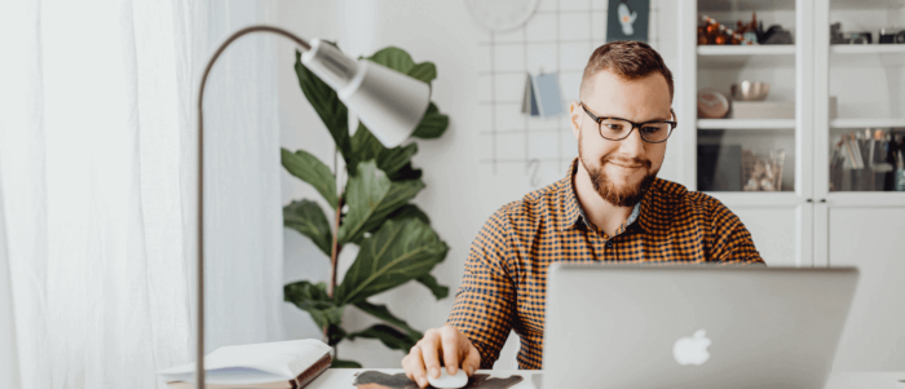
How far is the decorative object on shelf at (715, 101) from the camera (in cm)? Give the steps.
Edges: (696, 103), (730, 103)
Actual size ≈ 13.8 cm
Apparent size = 730 - 696 = 34 px
Focal length ≈ 580 px
Distance from the camera = focal length · actual size / apparent size = 580 · 13.8 / 34 = 235.4 cm
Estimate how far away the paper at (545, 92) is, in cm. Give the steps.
Edges: (542, 73), (542, 117)
Actual size ≈ 19.0 cm
Apparent size = 117 - 73 = 44 px
Distance from the camera = focal length · actual size / apparent size = 580 · 19.0 / 44 = 250.5 cm
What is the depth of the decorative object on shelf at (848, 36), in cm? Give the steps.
Edges: (829, 33), (872, 33)
Actual size ≈ 16.7 cm
Apparent size = 872 - 829 = 43 px
Distance from the camera = focal length · actual size / apparent size = 580 · 16.7 / 43 = 225.3 cm
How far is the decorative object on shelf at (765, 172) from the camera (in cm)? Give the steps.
Edges: (741, 170), (782, 170)
Actual size ≈ 16.9 cm
Apparent size = 782 - 741 = 41 px
Distance from the camera = focal length · actual size / apparent size = 580 · 16.9 / 41 = 239.1 cm
